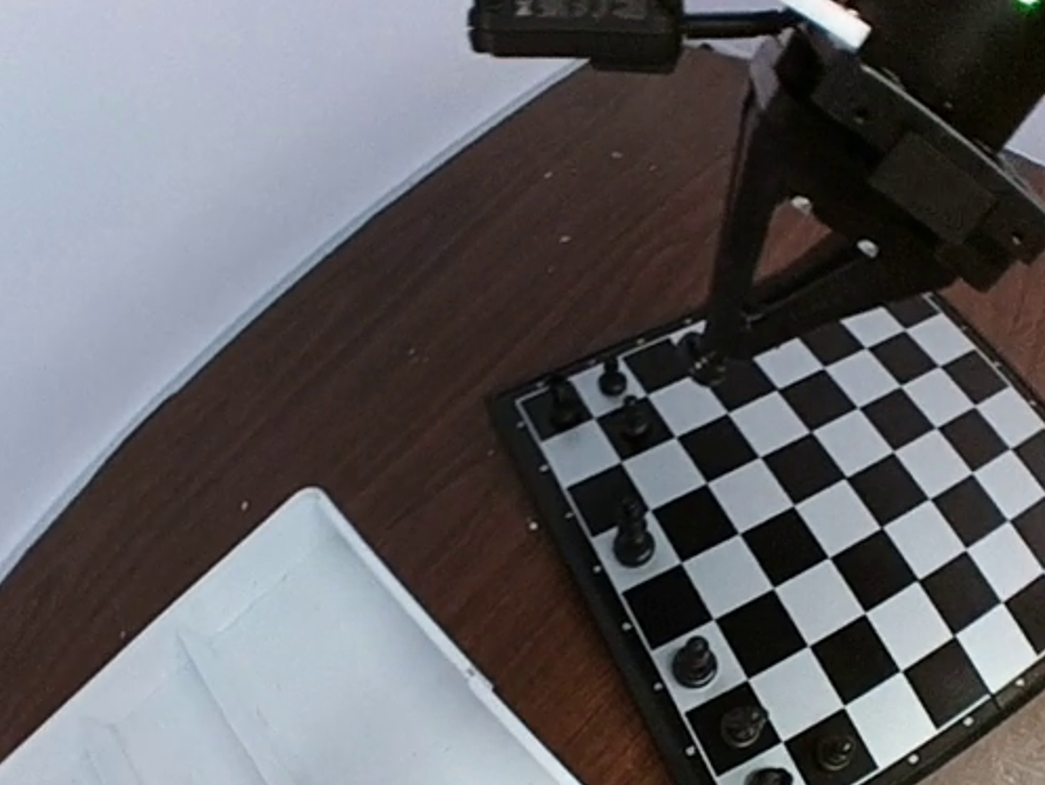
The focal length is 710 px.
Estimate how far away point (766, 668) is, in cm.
28.7
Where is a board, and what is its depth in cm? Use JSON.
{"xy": [892, 546], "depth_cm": 30.1}
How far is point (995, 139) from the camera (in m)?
0.13
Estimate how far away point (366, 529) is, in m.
0.38
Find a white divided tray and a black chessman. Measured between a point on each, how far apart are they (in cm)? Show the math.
White divided tray: pixel (293, 695), depth ≈ 33.6 cm
Black chessman: pixel (633, 546), depth ≈ 32.0 cm
Gap in the image plane ≈ 18.4 cm
Depth gap = 33.6 − 32.0 = 1.6 cm
Distance = √(gap in the image plane² + depth gap²) = √(18.4² + 1.6²) = 18.5 cm
